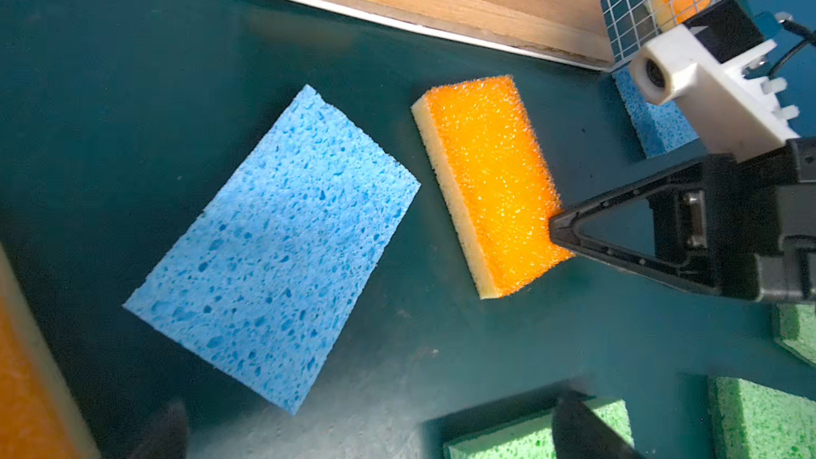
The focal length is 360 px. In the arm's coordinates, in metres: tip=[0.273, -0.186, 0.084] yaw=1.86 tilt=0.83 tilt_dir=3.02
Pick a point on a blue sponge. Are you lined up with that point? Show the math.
Blue sponge: pixel (252, 291)
Going straight down, the gripper lands at: (303, 384)
Offset right in the image: about -0.023 m
Offset up in the image: about 0.033 m
Image right, in the arm's axes = (cos(yaw), sin(yaw)) = (cos(1.86), sin(1.86)) = (-0.285, 0.958)
Image up, in the arm's axes = (-sin(yaw), cos(yaw)) = (-0.958, -0.285)
Move = offset right * image right + offset up * image up = -0.023 * (-0.285, 0.958) + 0.033 * (-0.958, -0.285) = (-0.025, -0.031) m
New position = tip + move = (0.273, -0.186) + (-0.025, -0.031) = (0.248, -0.217) m
Distance to move = sqrt((-0.025)^2 + (-0.031)^2) = 0.040 m
Lined up (within 0.02 m)? 0.040 >= 0.02, so no
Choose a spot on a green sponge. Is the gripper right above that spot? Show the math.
Green sponge: pixel (769, 431)
Going straight down, the gripper lands at: (303, 384)
Offset right in the image: about 0.350 m
Offset up in the image: about -0.051 m
Image right, in the arm's axes = (cos(yaw), sin(yaw)) = (cos(1.86), sin(1.86)) = (-0.285, 0.958)
Image up, in the arm's axes = (-sin(yaw), cos(yaw)) = (-0.958, -0.285)
Move = offset right * image right + offset up * image up = 0.350 * (-0.285, 0.958) + (-0.051) * (-0.958, -0.285) = (-0.051, 0.350) m
New position = tip + move = (0.273, -0.186) + (-0.051, 0.350) = (0.222, 0.164) m
Distance to move = sqrt((-0.051)^2 + 0.350^2) = 0.354 m
Lined up (within 0.02 m)? 0.354 >= 0.02, so no
